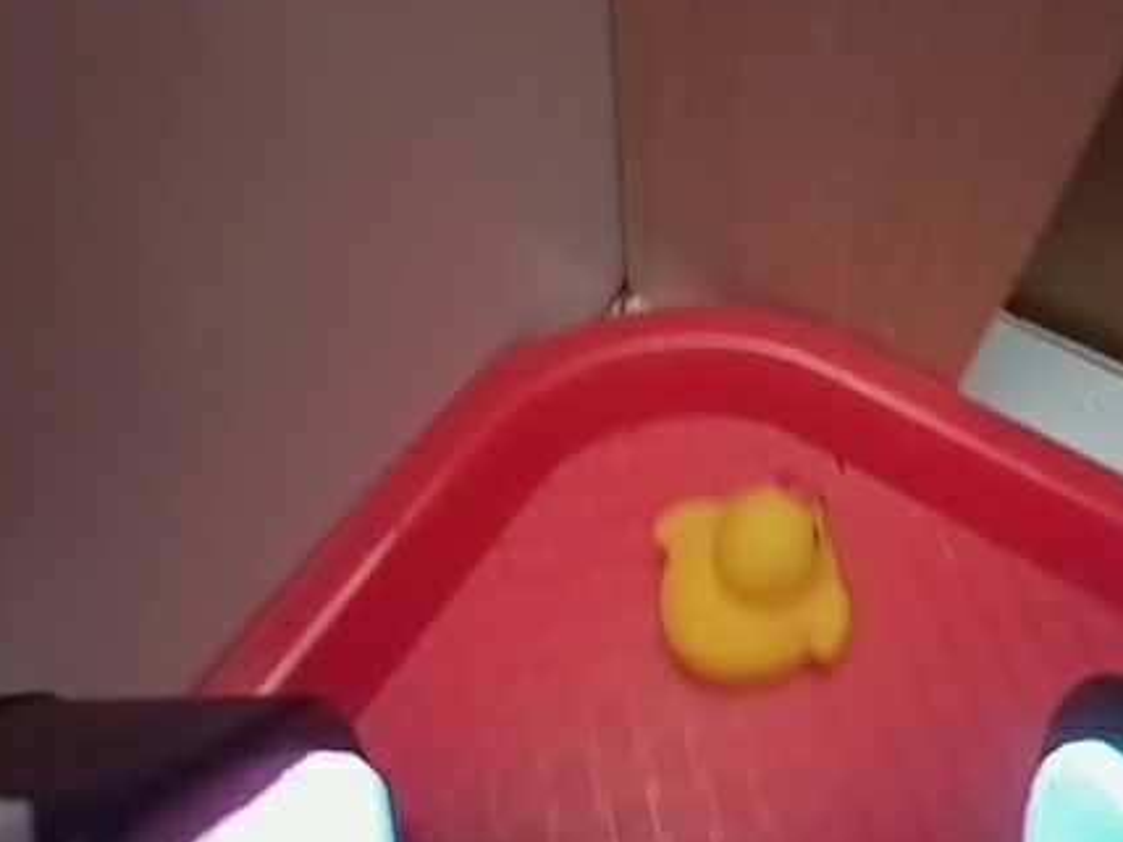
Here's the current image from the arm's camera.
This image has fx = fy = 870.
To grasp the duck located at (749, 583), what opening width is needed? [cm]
approx. 3.1 cm
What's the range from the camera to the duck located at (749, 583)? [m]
approx. 0.143 m
